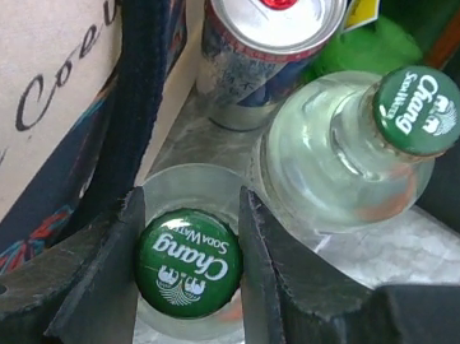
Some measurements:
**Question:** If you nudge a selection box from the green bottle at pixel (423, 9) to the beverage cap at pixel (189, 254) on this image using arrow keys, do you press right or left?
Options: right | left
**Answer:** left

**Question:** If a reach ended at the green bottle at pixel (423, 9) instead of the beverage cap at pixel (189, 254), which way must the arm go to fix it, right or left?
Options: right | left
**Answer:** left

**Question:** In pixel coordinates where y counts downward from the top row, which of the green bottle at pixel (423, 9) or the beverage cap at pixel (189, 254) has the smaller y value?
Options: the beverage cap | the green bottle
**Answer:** the green bottle

